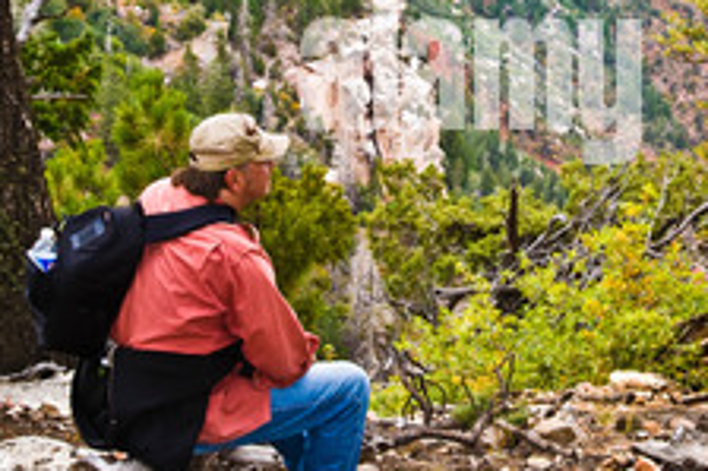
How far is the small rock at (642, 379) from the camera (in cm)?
679.7
